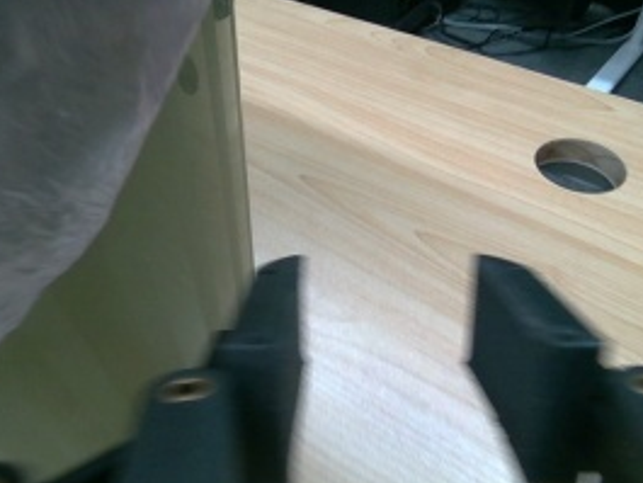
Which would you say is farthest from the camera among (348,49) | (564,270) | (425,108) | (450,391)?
(348,49)

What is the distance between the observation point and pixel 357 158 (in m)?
0.307

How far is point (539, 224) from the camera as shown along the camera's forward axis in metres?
0.263

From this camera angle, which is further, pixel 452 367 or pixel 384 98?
pixel 384 98

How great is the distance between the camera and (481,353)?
3.61 inches

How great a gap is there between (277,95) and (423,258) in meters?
0.168

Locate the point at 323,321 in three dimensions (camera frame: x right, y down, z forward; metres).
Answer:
(0.001, 0.035, 0.230)

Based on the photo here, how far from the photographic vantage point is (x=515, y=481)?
0.584 ft

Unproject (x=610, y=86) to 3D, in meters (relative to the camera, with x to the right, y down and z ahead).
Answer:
(0.811, -0.436, 1.458)

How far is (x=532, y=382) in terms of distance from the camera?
73 mm

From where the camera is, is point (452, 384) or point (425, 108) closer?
point (452, 384)

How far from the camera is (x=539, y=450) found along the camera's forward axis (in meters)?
0.074

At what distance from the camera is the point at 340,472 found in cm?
18.5

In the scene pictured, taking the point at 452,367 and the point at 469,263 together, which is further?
the point at 469,263

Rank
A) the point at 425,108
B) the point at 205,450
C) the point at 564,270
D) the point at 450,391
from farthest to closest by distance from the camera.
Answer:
the point at 425,108
the point at 564,270
the point at 450,391
the point at 205,450

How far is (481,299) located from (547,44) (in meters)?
1.845

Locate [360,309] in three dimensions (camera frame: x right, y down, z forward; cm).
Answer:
(1.7, 3.0, 23.3)

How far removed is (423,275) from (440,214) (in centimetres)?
4.2

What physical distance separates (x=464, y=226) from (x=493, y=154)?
6.4cm

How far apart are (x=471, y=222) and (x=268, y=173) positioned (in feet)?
0.379

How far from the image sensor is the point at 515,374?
7.9 cm

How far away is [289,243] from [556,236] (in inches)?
5.21

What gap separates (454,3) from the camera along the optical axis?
1835mm
